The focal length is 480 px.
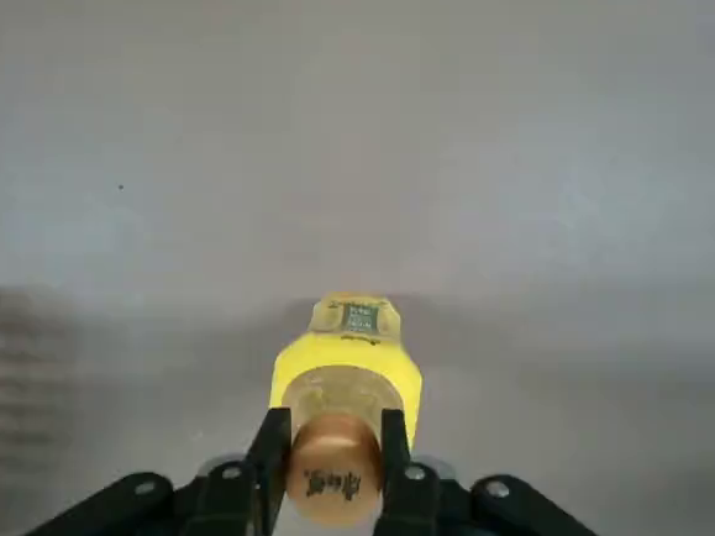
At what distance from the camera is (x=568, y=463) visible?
413 millimetres

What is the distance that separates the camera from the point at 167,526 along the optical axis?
0.098 m

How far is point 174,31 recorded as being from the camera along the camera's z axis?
408mm

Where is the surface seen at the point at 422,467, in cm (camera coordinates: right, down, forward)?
(1.5, 4.5, 10.8)

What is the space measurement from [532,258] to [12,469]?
0.484 meters

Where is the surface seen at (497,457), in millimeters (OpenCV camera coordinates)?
(122, 166, 412)

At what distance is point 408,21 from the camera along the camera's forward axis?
1.342 ft

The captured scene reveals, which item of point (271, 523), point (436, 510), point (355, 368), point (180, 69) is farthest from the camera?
point (180, 69)

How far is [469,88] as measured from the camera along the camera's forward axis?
1.344 ft

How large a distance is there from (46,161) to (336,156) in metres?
0.247

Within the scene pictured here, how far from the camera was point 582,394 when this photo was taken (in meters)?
0.412

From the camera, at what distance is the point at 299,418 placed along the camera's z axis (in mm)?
156

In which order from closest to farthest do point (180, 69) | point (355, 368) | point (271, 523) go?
point (271, 523) → point (355, 368) → point (180, 69)

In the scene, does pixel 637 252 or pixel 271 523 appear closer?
pixel 271 523

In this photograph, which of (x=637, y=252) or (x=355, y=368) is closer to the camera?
(x=355, y=368)

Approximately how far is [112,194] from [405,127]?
25.5 centimetres

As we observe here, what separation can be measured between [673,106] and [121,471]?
1.879ft

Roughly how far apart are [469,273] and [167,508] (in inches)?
13.43

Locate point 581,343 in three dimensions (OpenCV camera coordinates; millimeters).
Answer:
(195, 66, 412)

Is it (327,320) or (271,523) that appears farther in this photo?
(327,320)

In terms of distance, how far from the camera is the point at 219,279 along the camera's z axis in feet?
1.346

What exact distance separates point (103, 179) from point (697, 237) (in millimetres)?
515

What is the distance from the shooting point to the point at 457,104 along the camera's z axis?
410mm
